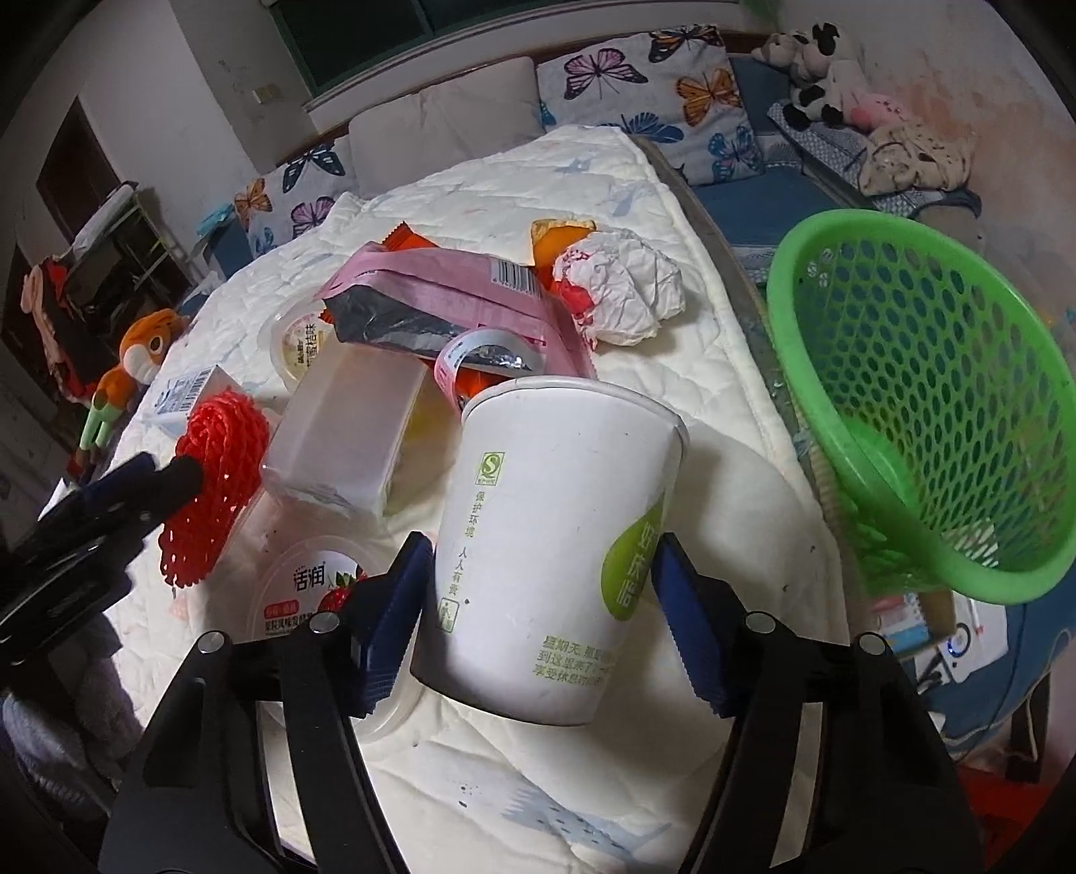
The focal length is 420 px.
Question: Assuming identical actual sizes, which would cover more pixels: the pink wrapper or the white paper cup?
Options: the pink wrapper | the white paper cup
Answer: the white paper cup

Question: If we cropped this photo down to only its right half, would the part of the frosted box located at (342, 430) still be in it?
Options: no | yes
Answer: no

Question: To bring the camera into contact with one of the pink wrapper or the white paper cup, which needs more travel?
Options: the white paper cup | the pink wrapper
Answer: the pink wrapper

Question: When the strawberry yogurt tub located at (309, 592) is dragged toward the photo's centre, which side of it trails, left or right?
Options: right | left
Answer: left

